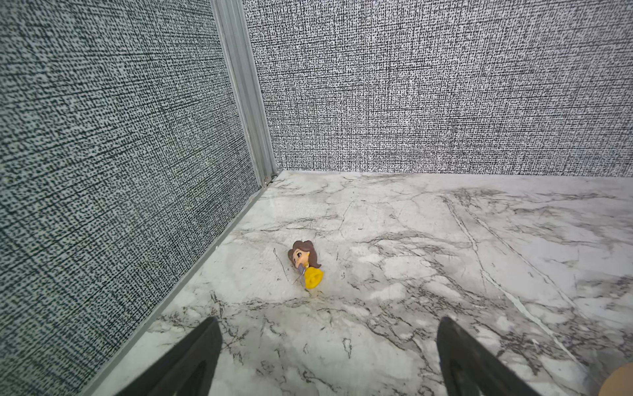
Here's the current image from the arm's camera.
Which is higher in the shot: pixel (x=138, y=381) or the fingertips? The fingertips
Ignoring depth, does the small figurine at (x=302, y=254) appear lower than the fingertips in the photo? No
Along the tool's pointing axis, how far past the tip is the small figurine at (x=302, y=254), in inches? Approximately 5.7 in
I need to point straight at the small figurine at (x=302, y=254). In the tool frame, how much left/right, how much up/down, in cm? 2.5 cm left, 7.8 cm down
